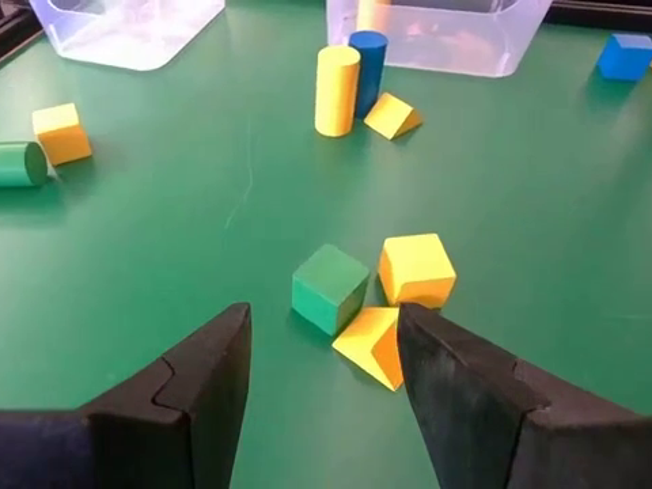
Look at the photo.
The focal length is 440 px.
Measured from the camera, is the yellow wedge at <375, 345> farther than the small yellow cube at <63, 135>? Yes or no?
no
please estimate depth for the blue cylinder at <367, 65>
[millimetres] Leave out the unit.
335
Nearer to camera: the point at <79, 211>, or the green cube at <330, 287>?
green cube at <330, 287>
How far is the point at <197, 300> from where the picture was taken? [millimetres] Leave out the unit.
248
What's the depth of the yellow cylinder at <337, 90> in this frame? [millimetres] Leave out the unit.
322
Depth order question: does the point at <21, 319> come after the point at <481, 398> going away from the camera? Yes or no?
yes
